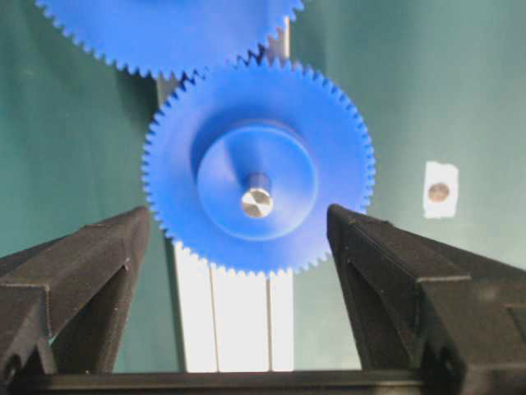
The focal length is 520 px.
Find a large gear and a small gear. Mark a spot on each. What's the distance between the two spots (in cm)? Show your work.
Large gear: at (159, 37), depth ≈ 20.7 cm
Small gear: at (260, 144), depth ≈ 21.3 cm
Gap across the image ≈ 5.8 cm
Depth gap = 21.3 − 20.7 = 0.6 cm
Total distance = √(gap across the image² + depth gap²) = √(5.8² + 0.6²) = 5.8 cm
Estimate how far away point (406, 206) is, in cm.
29.1
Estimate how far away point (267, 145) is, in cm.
21.3
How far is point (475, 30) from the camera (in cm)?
25.4
